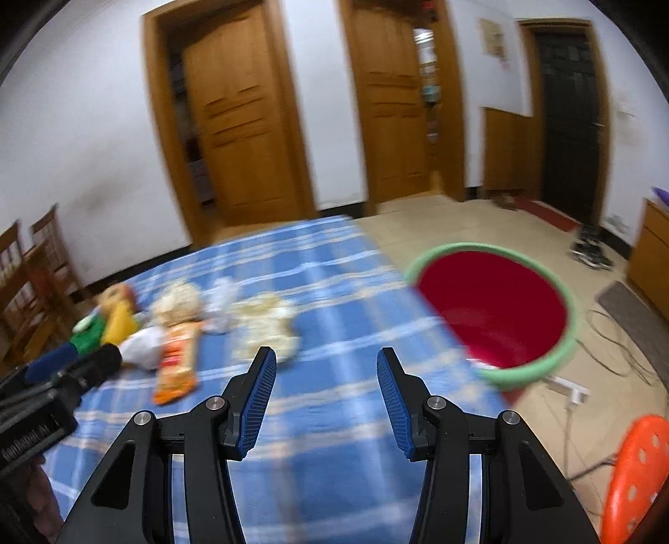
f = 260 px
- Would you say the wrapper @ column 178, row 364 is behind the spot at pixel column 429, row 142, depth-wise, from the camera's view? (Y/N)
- N
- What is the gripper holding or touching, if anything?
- The gripper's jaws are open and it isn't holding or touching anything.
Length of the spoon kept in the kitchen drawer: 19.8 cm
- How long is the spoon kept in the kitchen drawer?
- The spoon kept in the kitchen drawer is 19.8 cm long.
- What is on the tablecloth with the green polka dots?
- The tablecloth is blue and white checked, not green polka-dotted; it has an orange package and some bags on it.
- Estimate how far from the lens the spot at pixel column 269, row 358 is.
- Roughly 11 cm
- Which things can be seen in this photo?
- A table with a checked cloth, an orange package, several bags and other small items, a large round tub, wooden chairs, doors, shoes, a power strip with cables and a black gripper are in view.
